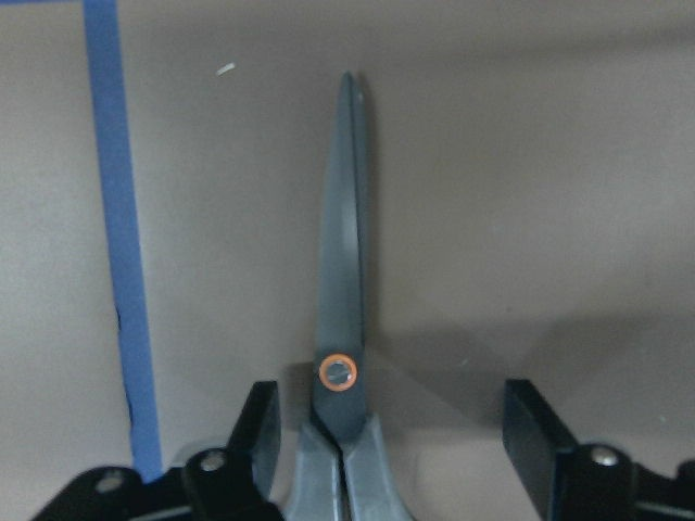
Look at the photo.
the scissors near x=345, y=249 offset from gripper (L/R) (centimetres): left by 1.4
